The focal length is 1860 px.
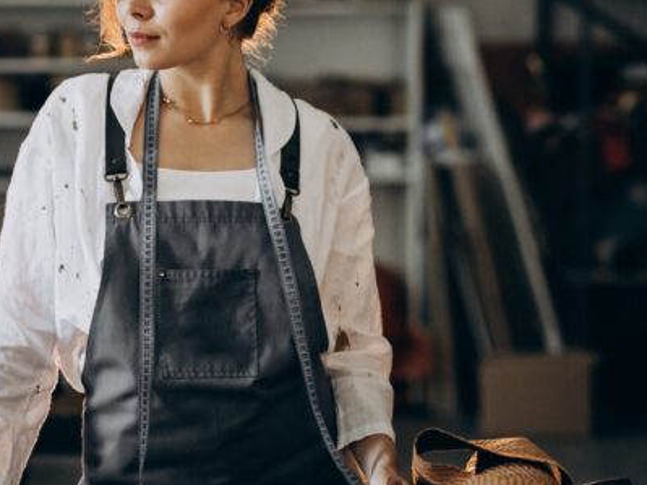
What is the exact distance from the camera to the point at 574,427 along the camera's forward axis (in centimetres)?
723

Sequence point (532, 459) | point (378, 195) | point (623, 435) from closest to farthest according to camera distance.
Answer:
point (532, 459)
point (623, 435)
point (378, 195)

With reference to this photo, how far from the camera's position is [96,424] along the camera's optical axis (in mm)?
2450

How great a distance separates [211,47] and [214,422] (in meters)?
0.50

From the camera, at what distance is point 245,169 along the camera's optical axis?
2.49m

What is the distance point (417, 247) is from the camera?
323 inches

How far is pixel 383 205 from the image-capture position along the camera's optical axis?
8555mm

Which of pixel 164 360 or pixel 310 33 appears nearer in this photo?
pixel 164 360

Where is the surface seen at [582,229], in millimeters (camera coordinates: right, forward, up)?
(1061, 7594, 53)

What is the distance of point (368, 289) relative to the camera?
257cm

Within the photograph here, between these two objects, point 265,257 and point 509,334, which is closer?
point 265,257

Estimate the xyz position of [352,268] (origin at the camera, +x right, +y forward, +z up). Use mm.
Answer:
(40, 2562, -36)

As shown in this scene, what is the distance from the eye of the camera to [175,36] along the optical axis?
2.41m

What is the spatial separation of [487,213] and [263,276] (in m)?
5.39

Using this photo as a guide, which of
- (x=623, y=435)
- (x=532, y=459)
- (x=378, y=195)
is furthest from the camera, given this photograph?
(x=378, y=195)

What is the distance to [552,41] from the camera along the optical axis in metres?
8.31

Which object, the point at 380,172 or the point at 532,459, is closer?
the point at 532,459

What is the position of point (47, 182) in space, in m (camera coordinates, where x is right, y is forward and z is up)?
(-0.36, 2.45, 0.08)

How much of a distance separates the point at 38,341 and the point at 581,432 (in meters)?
5.02

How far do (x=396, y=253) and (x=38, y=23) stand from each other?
6.27 ft

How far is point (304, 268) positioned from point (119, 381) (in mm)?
285

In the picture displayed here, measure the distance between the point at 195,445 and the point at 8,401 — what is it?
246 mm

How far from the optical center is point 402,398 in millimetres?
7858
